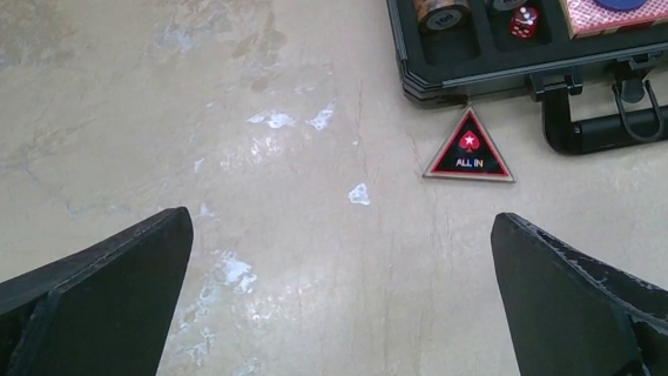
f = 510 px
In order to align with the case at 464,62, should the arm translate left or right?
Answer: Easy: right.
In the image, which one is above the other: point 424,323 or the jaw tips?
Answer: The jaw tips appear above point 424,323 in the image.
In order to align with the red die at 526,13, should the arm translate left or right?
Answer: Easy: right.
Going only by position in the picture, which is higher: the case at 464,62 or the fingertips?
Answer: In the picture, the case at 464,62 appears higher than the fingertips.
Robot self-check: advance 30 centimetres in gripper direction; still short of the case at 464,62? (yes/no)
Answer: no
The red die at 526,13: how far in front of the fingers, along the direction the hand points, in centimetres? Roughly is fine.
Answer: That'd be 23 centimetres.
